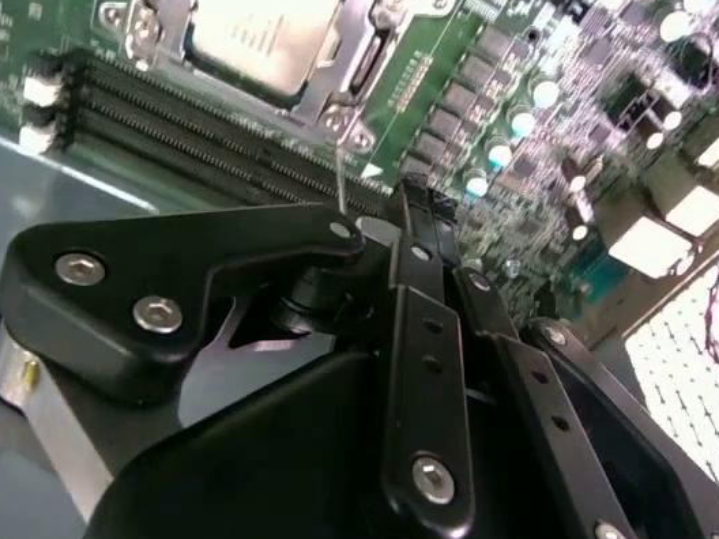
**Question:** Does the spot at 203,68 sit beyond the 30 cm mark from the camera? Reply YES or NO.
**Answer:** NO.

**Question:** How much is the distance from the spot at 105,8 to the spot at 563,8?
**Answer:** Roughly 14.8 cm in a straight line.

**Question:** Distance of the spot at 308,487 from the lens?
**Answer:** The depth is 6.4 cm.

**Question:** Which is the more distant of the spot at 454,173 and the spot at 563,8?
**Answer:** The spot at 454,173, I'd say.

